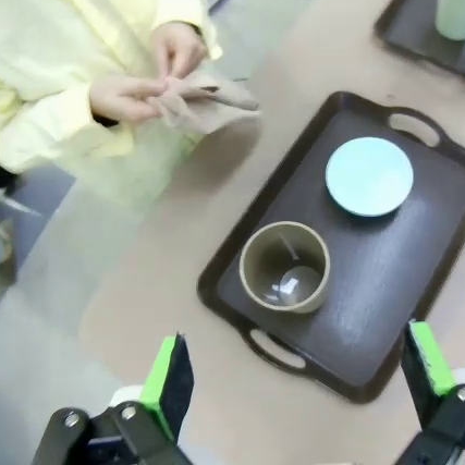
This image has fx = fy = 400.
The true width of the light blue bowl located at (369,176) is 4.6 in.
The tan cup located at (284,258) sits 18.7 in from the camera.
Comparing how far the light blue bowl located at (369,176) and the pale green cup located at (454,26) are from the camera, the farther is the pale green cup.
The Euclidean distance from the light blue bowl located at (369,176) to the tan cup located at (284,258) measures 6.2 in.
